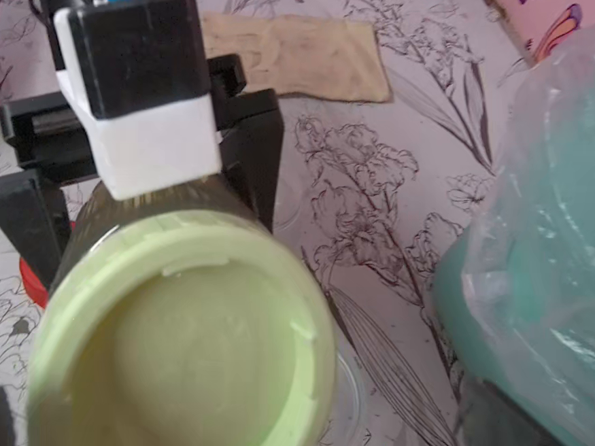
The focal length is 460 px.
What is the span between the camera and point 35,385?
94mm

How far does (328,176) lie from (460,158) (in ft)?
0.53

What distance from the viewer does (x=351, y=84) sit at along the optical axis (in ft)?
1.87

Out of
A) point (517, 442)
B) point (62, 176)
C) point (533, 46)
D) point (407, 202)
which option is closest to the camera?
point (517, 442)

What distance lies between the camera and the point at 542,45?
681mm

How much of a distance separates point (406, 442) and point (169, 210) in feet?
1.19

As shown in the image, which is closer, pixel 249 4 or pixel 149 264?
pixel 149 264

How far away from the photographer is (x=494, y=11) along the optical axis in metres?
0.70

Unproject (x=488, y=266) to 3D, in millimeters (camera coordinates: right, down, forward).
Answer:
(123, 24, 331)

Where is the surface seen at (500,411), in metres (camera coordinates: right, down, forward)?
(0.036, 0.031, 0.095)

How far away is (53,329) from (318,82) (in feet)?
1.66

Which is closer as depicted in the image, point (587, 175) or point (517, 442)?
point (517, 442)

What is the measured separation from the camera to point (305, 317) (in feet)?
0.39

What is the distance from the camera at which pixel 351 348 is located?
1.416ft

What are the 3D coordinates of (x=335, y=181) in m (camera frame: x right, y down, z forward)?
(0.038, -0.045, 0.508)

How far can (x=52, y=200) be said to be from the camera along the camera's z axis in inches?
6.63

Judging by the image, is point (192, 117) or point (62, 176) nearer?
point (192, 117)

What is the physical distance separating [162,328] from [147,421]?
2.3 cm

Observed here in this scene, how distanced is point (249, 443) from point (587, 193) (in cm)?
20.0

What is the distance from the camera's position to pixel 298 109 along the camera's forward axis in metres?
0.54

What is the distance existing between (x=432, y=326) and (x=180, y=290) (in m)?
0.38

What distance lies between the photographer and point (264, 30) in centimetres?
58.0

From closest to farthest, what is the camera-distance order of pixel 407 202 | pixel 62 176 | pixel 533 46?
pixel 62 176 < pixel 407 202 < pixel 533 46
